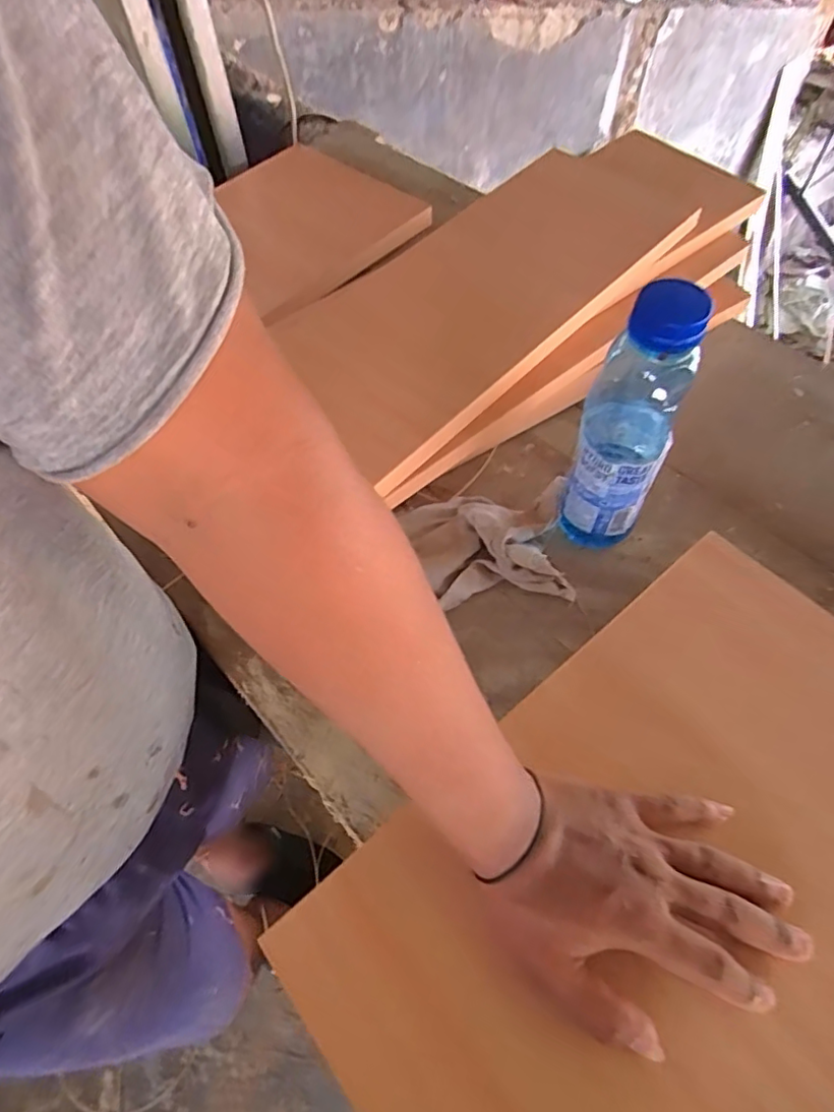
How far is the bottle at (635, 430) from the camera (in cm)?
40.9
